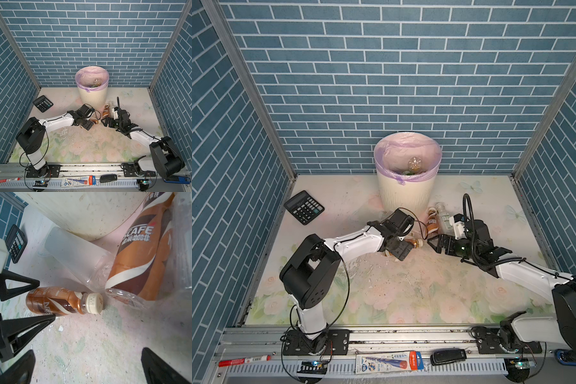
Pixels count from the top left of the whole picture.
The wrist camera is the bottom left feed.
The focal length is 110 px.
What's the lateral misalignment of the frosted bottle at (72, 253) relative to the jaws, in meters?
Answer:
Approximately 0.023 m to the left.
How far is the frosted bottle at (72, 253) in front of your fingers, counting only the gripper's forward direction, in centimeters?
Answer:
The frosted bottle at (72, 253): 13.0 cm.
